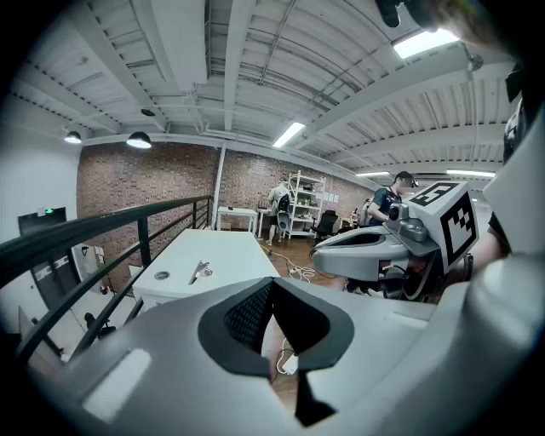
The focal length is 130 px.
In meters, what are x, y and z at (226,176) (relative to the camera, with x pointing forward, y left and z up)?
(3.498, 1.282, 1.100)

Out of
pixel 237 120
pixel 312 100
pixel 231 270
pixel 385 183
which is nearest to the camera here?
pixel 231 270

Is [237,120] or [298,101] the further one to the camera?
[237,120]

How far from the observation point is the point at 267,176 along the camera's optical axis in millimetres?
3859

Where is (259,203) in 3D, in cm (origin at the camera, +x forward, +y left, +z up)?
(389.7, 37.7, 33.7)

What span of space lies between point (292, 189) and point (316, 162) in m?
1.482

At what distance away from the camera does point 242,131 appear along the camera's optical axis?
3388 millimetres

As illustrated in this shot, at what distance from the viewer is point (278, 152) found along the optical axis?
3808mm

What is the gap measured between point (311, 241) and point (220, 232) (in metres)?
3.148

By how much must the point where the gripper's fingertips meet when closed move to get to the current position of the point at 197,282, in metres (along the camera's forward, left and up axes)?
(0.322, 0.302, -0.213)

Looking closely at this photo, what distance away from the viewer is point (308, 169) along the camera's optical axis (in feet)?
13.944

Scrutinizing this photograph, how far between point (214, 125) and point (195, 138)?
0.643 metres

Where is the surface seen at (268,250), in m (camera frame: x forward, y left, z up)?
(2.721, 0.064, -0.780)

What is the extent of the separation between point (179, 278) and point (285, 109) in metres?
3.086

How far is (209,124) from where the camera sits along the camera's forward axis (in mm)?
2955

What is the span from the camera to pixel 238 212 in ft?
8.341

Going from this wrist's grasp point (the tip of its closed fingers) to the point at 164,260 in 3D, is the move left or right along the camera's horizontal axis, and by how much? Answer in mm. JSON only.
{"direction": "left", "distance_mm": 528}

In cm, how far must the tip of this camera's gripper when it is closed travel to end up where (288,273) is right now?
203.8

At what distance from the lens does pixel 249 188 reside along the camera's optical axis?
3736mm

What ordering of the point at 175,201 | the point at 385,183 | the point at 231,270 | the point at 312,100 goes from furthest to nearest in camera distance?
1. the point at 385,183
2. the point at 312,100
3. the point at 175,201
4. the point at 231,270

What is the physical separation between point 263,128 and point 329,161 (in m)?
2.266

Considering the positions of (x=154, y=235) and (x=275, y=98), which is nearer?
(x=154, y=235)

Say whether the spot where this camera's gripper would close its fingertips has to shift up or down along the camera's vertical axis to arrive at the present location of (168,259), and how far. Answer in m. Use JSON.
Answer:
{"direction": "down", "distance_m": 0.167}

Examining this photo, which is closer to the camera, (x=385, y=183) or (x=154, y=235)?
(x=154, y=235)

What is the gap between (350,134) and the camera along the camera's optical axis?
256.5 centimetres

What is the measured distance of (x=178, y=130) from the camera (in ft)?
9.552

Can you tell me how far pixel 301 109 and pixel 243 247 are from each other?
2.767 metres
